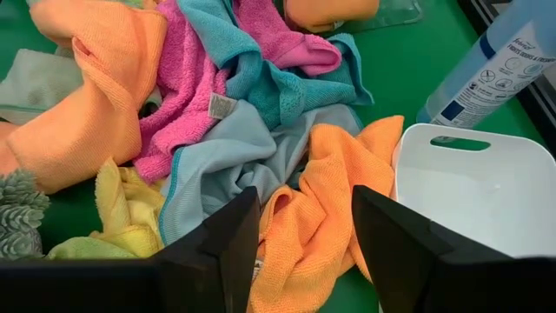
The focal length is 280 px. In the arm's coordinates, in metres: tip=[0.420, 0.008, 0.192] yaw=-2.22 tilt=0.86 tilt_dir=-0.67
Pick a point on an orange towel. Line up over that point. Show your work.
Orange towel: pixel (309, 250)
Spot straight below the gripper: (286, 255)
Error right in the image: about 0.021 m
Error up in the image: about 0.006 m
Image right, in the arm's axes = (cos(yaw), sin(yaw)) = (cos(-2.22), sin(-2.22)) = (-0.605, -0.797)
Image up, in the arm's axes = (-sin(yaw), cos(yaw)) = (0.797, -0.605)
Move = error right * image right + error up * image up = 0.021 * (-0.605, -0.797) + 0.006 * (0.797, -0.605) = (-0.008, -0.020) m
Goal = tip + move = (0.420, 0.008) + (-0.008, -0.020) = (0.412, -0.012) m
Length of the move = sqrt((-0.008)^2 + (-0.020)^2) = 0.022 m
Lined up to begin with (within 0.02 m)? 0.022 >= 0.02, so no
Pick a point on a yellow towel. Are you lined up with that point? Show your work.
Yellow towel: pixel (130, 200)
Spot straight below the gripper: (286, 255)
Error right in the image: about -0.150 m
Error up in the image: about 0.056 m
Image right, in the arm's axes = (cos(yaw), sin(yaw)) = (cos(-2.22), sin(-2.22)) = (-0.605, -0.797)
Image up, in the arm's axes = (-sin(yaw), cos(yaw)) = (0.797, -0.605)
Move = error right * image right + error up * image up = -0.150 * (-0.605, -0.797) + 0.056 * (0.797, -0.605) = (0.135, 0.086) m
Goal = tip + move = (0.420, 0.008) + (0.135, 0.086) = (0.555, 0.094) m
Length of the move = sqrt(0.135^2 + 0.086^2) = 0.160 m
Lined up (within 0.02 m)? 0.160 >= 0.02, so no
